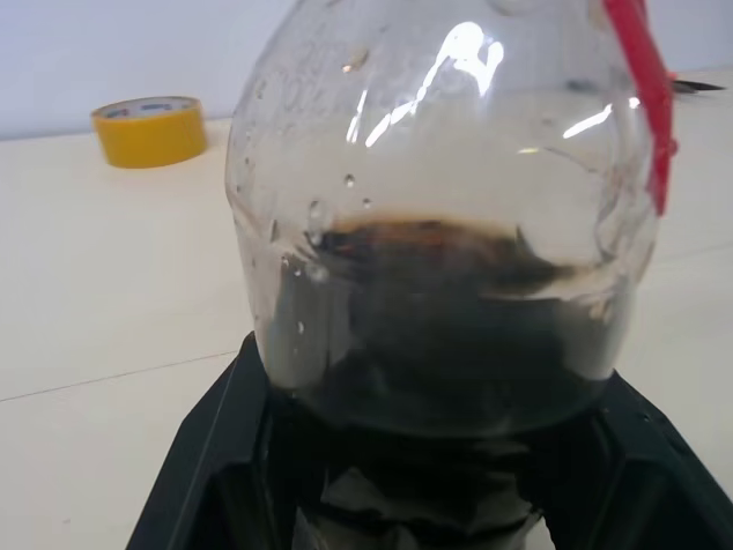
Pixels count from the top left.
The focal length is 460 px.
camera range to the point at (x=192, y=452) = 6.2 centimeters
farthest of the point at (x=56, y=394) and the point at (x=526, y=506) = The point at (x=56, y=394)
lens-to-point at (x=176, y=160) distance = 42.2 centimeters
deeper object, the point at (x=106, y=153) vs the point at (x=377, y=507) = The point at (x=106, y=153)
